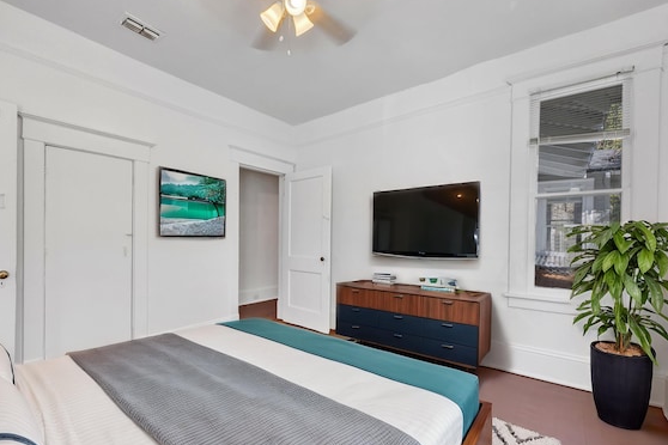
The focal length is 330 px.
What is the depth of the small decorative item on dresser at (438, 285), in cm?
312.3
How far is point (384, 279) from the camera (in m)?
3.551
